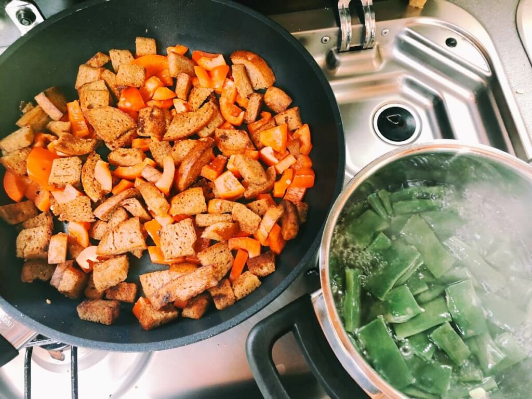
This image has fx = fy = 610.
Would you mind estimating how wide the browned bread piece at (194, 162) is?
Maybe 1.7 centimeters.
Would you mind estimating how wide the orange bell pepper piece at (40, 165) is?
Maybe 2.1 centimeters.
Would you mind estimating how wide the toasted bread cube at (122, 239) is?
Maybe 2.3 centimeters.
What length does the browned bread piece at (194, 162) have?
Estimated 5.1 centimeters.
